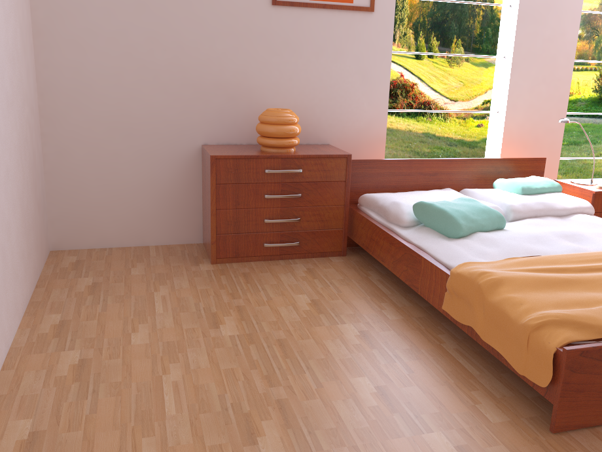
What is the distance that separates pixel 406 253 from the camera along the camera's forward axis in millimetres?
2818

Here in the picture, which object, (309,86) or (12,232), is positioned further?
(309,86)

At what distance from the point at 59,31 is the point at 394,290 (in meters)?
2.26

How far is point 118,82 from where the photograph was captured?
10.8 ft

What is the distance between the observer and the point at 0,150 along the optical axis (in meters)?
2.26

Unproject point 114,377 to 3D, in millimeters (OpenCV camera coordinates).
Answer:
(-670, 543, 2101)

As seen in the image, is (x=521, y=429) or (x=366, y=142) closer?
(x=521, y=429)

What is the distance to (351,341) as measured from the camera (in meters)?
2.43

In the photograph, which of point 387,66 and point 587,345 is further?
point 387,66

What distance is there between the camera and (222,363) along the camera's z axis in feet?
7.28

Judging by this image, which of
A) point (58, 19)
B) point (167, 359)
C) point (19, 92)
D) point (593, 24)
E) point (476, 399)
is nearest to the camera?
point (476, 399)

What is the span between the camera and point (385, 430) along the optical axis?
6.04 feet

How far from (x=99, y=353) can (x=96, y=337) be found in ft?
0.46

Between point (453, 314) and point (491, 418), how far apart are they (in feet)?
1.79

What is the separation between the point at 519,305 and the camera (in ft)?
6.74

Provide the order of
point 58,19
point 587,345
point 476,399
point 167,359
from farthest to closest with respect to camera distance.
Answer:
point 58,19
point 167,359
point 476,399
point 587,345

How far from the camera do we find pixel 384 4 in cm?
358

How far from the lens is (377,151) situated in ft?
12.6

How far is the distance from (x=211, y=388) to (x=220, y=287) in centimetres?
96

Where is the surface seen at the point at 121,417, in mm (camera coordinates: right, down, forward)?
(-574, 612, 1872)

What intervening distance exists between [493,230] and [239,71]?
5.66 feet

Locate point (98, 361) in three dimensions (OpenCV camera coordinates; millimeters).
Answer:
(-765, 510, 2212)

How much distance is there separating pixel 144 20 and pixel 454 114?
3818mm
